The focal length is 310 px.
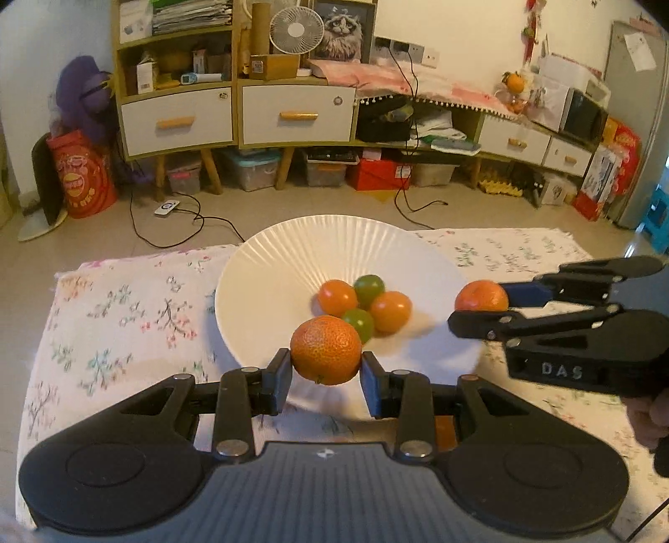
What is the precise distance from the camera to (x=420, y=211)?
108.1cm

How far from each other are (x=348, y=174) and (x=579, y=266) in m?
1.09

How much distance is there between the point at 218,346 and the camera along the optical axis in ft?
0.76

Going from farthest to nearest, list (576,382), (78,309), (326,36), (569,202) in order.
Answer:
(569,202) → (326,36) → (78,309) → (576,382)

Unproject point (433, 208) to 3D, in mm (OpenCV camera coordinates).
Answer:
(412, -295, 1108)

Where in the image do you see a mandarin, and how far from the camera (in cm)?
(326, 350), 14.0 cm

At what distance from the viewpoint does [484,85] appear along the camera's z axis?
3.768ft

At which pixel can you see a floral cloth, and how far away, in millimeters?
[126, 309], 249 millimeters

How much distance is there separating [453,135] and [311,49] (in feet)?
2.06

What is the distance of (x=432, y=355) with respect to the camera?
0.724 ft

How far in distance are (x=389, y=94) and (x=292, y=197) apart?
503 millimetres

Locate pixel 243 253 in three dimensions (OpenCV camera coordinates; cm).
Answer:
(-7.0, -2.8, 26.2)

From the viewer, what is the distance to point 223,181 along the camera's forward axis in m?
1.08

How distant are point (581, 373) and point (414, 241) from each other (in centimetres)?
22.8

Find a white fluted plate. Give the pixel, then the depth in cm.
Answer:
(293, 251), 28.9 cm

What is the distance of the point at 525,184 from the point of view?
132.9 centimetres

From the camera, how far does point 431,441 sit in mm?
62

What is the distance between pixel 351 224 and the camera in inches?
12.36

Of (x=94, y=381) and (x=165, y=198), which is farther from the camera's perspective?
(x=165, y=198)

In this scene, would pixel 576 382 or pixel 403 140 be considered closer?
pixel 576 382
